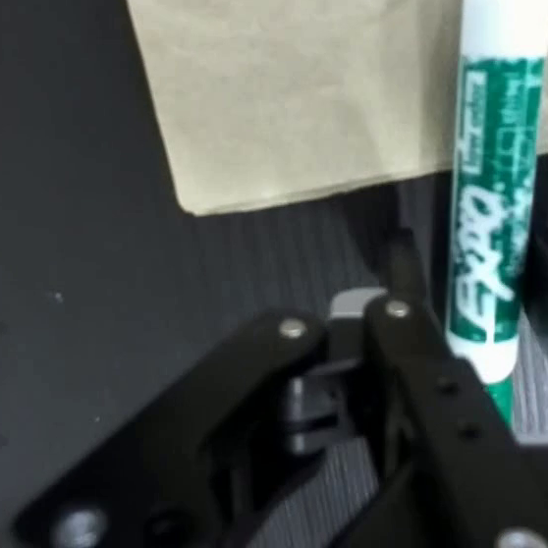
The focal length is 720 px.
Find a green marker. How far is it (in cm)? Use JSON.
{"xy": [501, 115], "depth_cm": 14.2}
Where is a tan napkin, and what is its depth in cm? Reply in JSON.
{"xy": [293, 68], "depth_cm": 16.1}
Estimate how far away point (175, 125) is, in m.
0.17
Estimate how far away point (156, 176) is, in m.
0.17
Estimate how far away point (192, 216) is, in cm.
17.5
